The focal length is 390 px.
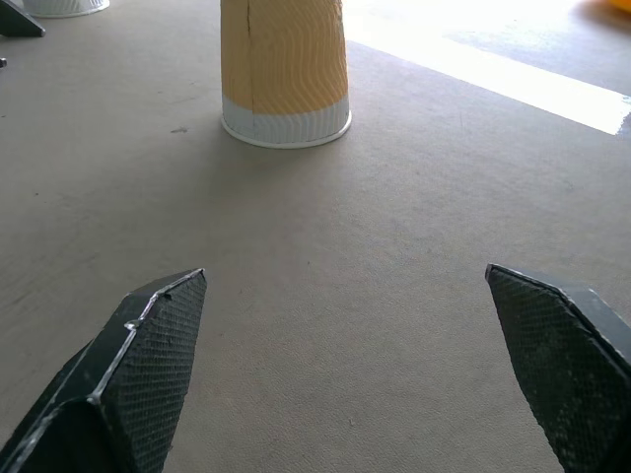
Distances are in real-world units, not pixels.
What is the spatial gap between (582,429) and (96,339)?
8.3 cm

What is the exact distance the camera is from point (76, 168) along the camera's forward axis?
0.732 ft

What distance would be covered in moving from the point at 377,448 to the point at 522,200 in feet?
0.492

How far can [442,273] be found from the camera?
17.2 centimetres

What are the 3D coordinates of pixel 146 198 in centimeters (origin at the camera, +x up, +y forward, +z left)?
(2.1, 20.6, 8.7)

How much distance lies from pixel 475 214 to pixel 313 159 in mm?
96

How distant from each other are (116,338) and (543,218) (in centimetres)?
20.1

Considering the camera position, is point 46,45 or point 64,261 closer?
point 64,261

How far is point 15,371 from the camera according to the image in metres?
0.138

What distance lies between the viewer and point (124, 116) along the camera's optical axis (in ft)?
0.867

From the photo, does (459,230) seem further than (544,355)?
Yes

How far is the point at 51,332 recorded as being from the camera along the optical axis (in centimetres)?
14.9

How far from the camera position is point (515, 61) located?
0.321 m

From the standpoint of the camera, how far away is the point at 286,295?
0.163 m

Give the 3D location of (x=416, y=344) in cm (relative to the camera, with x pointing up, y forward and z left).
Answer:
(-4.1, 14.8, -4.0)

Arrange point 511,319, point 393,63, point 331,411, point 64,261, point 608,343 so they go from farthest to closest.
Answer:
point 393,63 → point 64,261 → point 331,411 → point 511,319 → point 608,343

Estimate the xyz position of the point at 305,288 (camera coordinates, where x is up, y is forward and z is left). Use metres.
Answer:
(-0.021, 0.166, 0.002)

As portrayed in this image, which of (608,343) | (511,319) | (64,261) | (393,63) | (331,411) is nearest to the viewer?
(608,343)

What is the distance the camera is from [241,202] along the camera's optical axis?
0.204 metres

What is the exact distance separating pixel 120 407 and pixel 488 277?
3.48 inches

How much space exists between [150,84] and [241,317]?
228mm

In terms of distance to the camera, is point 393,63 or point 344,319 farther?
point 393,63

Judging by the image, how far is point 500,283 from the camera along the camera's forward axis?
0.095 meters
